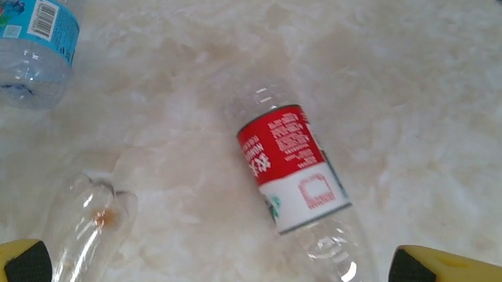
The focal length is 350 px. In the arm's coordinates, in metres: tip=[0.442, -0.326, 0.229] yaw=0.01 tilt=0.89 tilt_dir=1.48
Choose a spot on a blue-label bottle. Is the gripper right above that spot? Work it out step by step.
Blue-label bottle: at (30, 20)
Going straight down, the gripper lands at: (189, 280)
Error right in the picture ≈ -0.142 m
Error up in the picture ≈ 0.194 m
Picture right, in the arm's axes = (cos(yaw), sin(yaw)) = (cos(0.01), sin(0.01)) = (1.000, 0.010)
Picture up, in the arm's axes = (-sin(yaw), cos(yaw)) = (-0.010, 1.000)
Move = error right · picture right + error up · picture up = -0.142 · (1.000, 0.010) + 0.194 · (-0.010, 1.000) = (-0.144, 0.193) m
New position = tip + move = (0.442, -0.326) + (-0.144, 0.193) = (0.298, -0.133) m
Distance to move = √((-0.144)² + 0.193²) = 0.241 m
Lined up (within 0.02 m)? 0.241 ≥ 0.02, so no
